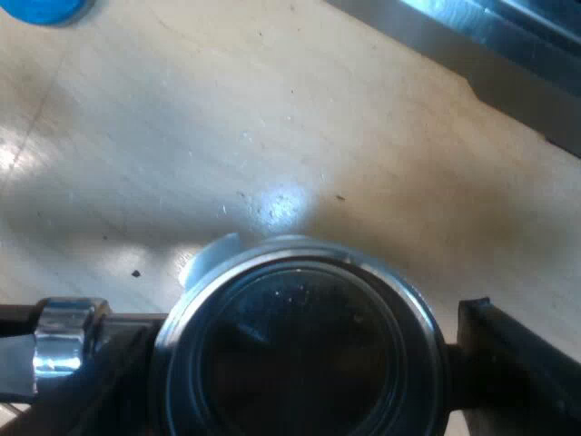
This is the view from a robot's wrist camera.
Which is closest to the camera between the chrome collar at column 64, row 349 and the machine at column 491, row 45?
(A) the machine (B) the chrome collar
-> B
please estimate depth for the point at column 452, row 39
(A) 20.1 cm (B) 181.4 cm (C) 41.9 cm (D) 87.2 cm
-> A
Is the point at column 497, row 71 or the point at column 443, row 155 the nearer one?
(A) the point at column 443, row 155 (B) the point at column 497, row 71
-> B
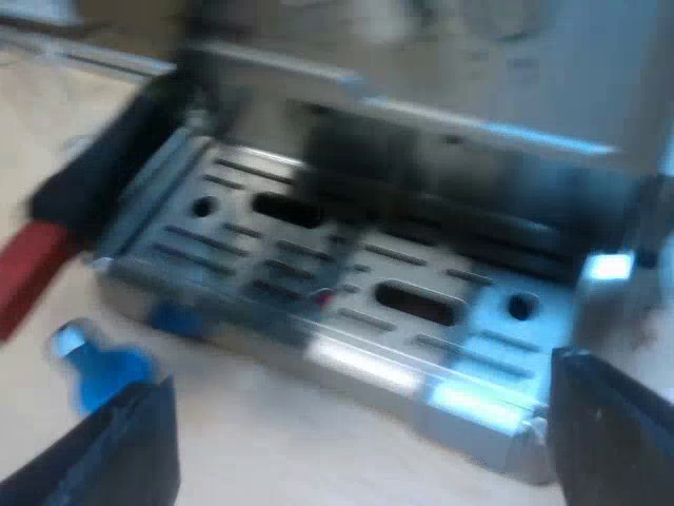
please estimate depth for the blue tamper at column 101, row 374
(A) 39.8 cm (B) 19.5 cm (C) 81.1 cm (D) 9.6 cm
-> A
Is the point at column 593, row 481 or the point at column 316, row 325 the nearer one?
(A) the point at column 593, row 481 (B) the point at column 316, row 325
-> A
